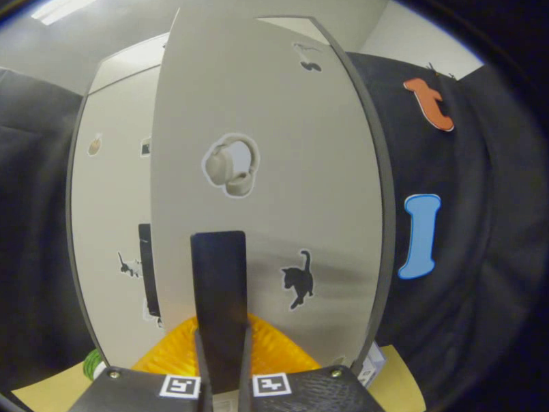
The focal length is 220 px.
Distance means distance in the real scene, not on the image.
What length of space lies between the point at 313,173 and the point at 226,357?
0.149 metres

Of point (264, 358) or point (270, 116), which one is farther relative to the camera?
point (270, 116)

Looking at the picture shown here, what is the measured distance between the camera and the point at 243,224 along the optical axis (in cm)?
14.4

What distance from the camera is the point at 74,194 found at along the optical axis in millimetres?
156

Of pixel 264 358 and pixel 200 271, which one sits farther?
pixel 200 271

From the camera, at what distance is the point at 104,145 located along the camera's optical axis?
0.157 m

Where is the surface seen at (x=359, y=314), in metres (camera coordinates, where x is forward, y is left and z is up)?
(0.160, -0.081, -0.103)

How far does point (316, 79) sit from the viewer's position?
6.67 inches

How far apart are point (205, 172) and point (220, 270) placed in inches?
3.04

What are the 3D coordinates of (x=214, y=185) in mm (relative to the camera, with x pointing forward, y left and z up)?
(143, 40, 16)

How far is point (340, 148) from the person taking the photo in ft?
0.546

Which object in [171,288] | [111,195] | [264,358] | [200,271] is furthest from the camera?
[111,195]

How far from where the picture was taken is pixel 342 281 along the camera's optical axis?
0.515 ft

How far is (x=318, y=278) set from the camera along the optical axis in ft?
0.499

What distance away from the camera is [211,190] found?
5.61 inches

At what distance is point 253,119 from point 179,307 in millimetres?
165

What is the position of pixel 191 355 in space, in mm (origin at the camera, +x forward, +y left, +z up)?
(73, 34, -79)

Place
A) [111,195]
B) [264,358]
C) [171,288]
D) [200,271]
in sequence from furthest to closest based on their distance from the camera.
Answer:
[111,195], [171,288], [200,271], [264,358]

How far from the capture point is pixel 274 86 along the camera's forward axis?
0.523 ft

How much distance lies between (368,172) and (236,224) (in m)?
0.120

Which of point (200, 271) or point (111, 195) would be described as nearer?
point (200, 271)

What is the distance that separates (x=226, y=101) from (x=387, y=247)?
19.0 centimetres
